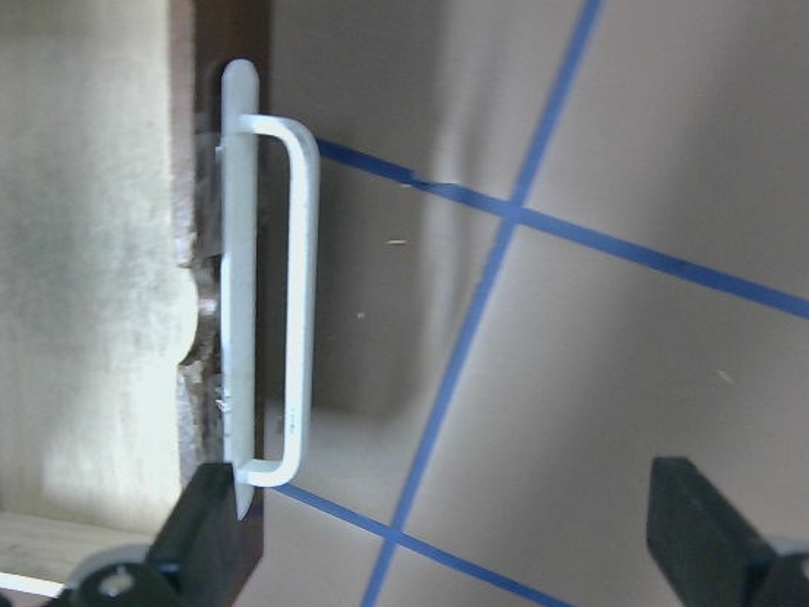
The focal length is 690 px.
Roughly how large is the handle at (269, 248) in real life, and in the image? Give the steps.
Physical size ~ 16.2 cm
Endpoints: (269, 116), (271, 485)
Size in the image = sqrt((271 - 269)**2 + (485 - 116)**2) = 369 px
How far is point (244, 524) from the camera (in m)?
0.335
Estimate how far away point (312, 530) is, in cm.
49.1
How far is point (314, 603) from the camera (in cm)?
50.7
